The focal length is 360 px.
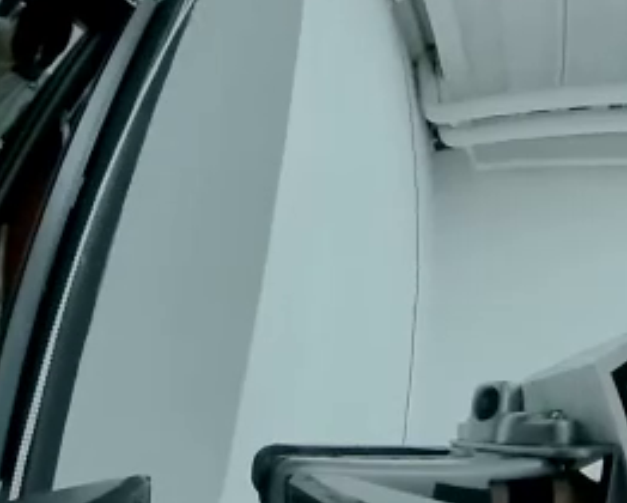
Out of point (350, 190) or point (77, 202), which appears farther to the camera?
point (350, 190)

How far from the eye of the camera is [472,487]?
11.0 cm

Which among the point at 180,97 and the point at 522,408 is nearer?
the point at 522,408

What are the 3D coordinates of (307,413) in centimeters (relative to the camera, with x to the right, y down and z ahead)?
(-0.1, 15.6, 33.5)

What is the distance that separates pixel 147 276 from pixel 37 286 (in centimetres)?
13.6

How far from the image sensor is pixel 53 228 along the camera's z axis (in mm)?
355

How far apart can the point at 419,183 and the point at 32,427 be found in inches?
49.04

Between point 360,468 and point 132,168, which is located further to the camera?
point 132,168

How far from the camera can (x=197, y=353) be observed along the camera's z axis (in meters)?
0.28

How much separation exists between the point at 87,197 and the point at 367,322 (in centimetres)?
42.6

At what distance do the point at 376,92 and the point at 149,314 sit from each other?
2.136ft

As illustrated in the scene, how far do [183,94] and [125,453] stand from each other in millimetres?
457

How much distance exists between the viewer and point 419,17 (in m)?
1.64

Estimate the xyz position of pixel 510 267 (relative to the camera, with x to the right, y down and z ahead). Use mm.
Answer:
(959, 57, 1749)

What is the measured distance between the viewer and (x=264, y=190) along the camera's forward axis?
32.7 cm

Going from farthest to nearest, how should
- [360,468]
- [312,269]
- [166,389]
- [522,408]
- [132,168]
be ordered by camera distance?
[132,168] → [312,269] → [166,389] → [522,408] → [360,468]

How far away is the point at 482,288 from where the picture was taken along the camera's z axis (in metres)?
1.75

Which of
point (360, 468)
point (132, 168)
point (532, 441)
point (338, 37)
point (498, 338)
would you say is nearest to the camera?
point (360, 468)

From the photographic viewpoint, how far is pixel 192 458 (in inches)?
9.55

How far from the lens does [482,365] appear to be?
5.263 feet

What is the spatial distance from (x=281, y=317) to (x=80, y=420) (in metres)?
0.25

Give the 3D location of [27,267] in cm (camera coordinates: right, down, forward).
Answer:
(-31.2, 0.9, 32.1)

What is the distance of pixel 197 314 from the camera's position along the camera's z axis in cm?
30.1
